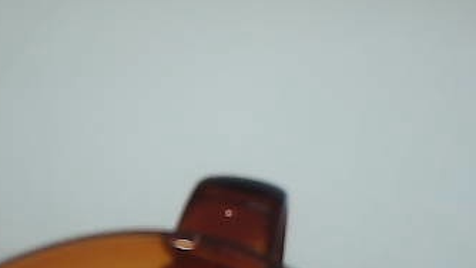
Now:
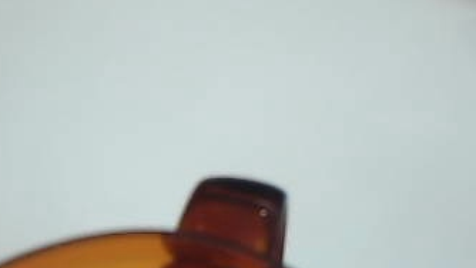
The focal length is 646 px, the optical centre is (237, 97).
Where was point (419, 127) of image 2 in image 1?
out of view
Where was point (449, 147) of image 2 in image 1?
out of view
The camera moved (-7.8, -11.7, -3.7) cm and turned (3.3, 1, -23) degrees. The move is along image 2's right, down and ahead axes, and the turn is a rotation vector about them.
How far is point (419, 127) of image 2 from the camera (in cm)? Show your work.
In image 1: out of view, so can't triangulate
Depth ≈ 34.4 cm
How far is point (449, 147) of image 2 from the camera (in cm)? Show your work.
In image 1: out of view, so can't triangulate
Depth ≈ 34.0 cm
